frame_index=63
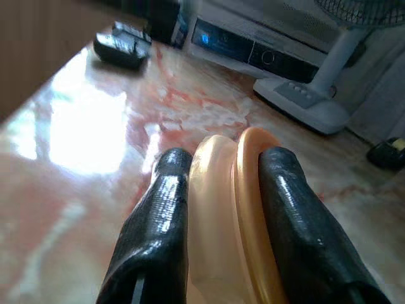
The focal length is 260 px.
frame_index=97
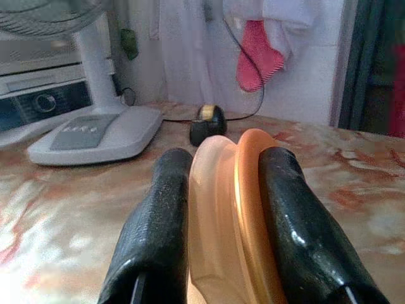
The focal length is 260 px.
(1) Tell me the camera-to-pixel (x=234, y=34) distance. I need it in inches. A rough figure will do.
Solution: Approx. 26 inches.
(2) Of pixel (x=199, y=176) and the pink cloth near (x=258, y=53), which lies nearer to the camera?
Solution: Pixel (x=199, y=176).
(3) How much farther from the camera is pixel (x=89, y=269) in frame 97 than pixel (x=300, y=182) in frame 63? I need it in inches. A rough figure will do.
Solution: 8 inches.
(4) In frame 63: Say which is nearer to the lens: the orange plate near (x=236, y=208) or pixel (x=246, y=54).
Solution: The orange plate near (x=236, y=208).
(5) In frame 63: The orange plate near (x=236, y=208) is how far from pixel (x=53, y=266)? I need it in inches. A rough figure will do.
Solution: Approx. 5 inches.
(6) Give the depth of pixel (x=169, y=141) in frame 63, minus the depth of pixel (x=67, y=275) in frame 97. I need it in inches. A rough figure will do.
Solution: 2 inches.
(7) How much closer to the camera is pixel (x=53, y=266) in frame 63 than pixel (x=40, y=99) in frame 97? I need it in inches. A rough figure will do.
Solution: 20 inches.
